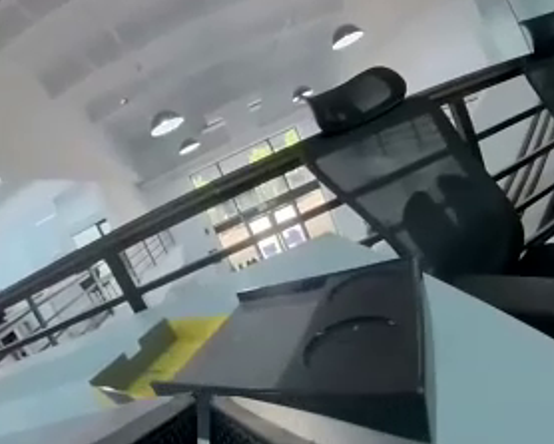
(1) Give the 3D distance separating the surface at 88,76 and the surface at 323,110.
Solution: Close to 4.577 m.
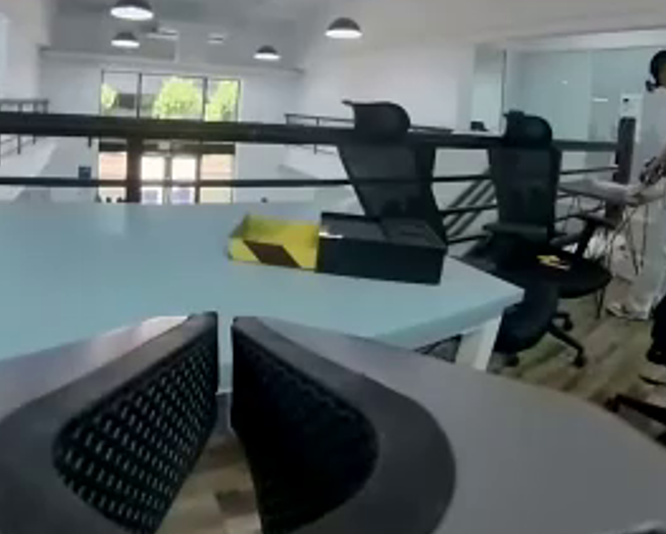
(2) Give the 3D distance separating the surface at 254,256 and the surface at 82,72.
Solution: Close to 5.732 m.
